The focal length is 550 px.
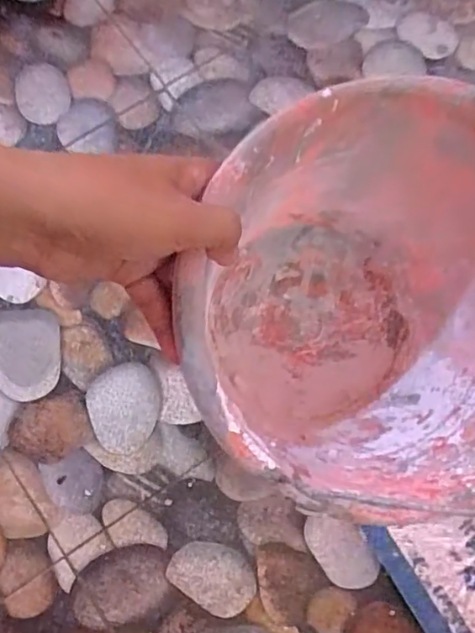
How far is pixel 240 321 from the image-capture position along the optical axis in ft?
1.515

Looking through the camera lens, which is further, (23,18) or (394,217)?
(23,18)

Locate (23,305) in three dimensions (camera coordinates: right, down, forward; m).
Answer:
(-0.244, -0.010, 0.585)

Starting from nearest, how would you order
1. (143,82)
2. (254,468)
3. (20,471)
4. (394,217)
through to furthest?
1. (254,468)
2. (394,217)
3. (20,471)
4. (143,82)

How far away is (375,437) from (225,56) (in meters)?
0.542

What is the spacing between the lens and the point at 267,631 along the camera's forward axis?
521 millimetres

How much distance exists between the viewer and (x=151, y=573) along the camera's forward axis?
1.687ft

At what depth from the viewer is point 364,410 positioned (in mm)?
458

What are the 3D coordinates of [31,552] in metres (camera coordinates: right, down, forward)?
(-0.208, 0.241, 0.498)

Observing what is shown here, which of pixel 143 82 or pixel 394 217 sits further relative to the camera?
pixel 143 82

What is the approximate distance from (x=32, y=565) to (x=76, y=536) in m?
0.052

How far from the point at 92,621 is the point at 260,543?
0.606 ft

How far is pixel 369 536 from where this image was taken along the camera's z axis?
1.861 ft

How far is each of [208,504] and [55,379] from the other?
0.687ft

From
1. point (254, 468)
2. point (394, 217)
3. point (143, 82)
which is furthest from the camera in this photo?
point (143, 82)

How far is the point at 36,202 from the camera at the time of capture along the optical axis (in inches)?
9.46

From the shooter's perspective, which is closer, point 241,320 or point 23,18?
point 241,320

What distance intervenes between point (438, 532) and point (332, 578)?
0.374 feet

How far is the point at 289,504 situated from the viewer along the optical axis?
0.562 metres

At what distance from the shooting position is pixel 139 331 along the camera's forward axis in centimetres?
59.6

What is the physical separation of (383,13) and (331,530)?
650mm

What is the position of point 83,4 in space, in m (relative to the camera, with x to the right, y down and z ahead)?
(-0.212, -0.404, 0.748)

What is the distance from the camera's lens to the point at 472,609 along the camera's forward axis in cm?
55.3
